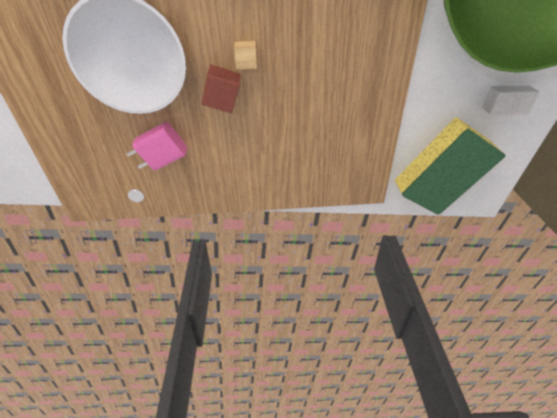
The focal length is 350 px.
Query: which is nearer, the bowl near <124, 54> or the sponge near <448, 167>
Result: bowl
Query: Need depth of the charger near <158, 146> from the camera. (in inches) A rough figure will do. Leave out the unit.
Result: 15
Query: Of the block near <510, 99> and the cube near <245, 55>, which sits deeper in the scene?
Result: block
